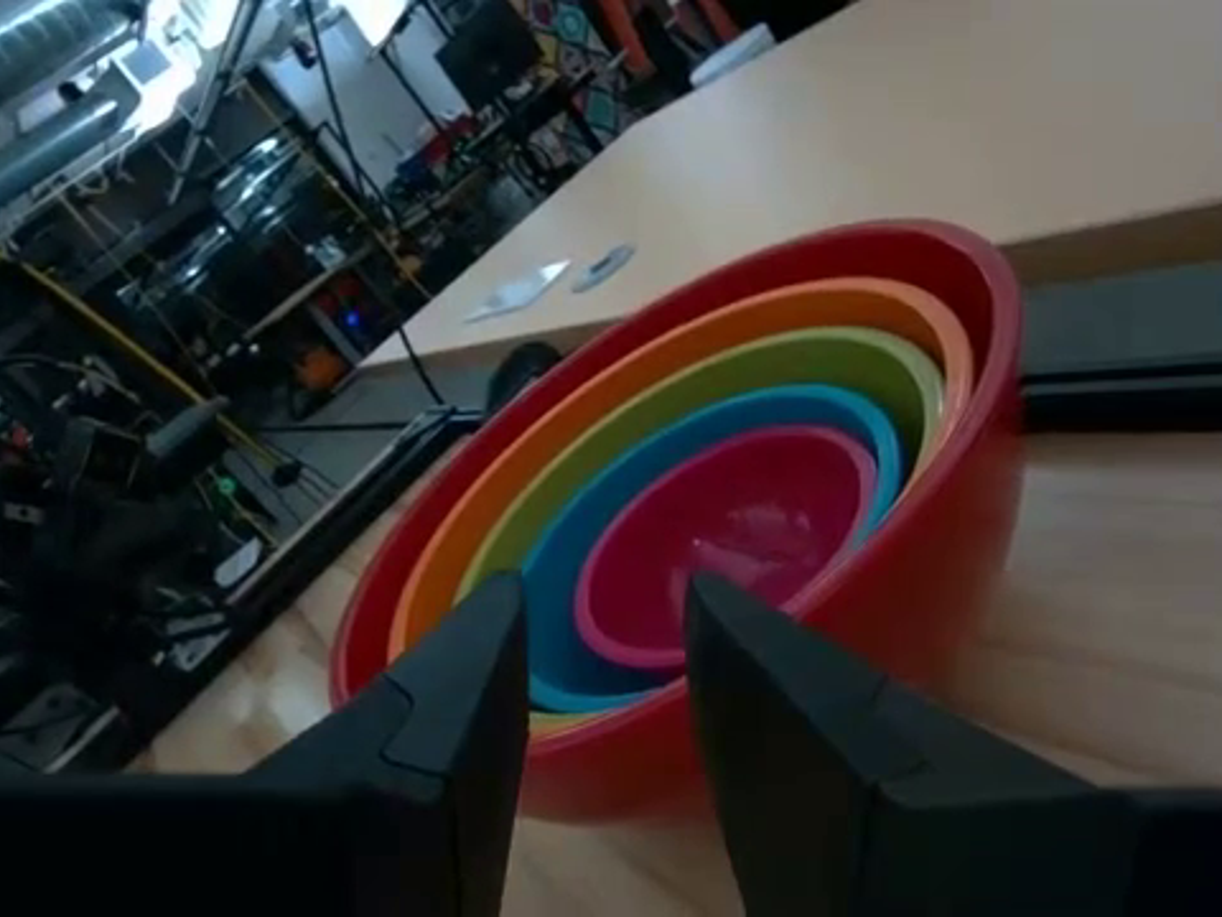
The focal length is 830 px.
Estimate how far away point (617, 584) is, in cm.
32.4
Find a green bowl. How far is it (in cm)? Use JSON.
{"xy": [864, 360], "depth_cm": 28.6}
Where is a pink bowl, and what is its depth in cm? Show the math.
Position in the image: (752, 513)
Edges: (579, 627), (867, 453)
Span in the image = sqrt((867 - 579)^2 + (627 - 453)^2) = 336 px
Real span: about 11.6 cm
Depth = focal length * real span / span in the image = 830 * 11.6 / 336 = 28.7 cm
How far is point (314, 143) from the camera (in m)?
4.85
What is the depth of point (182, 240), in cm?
474.9
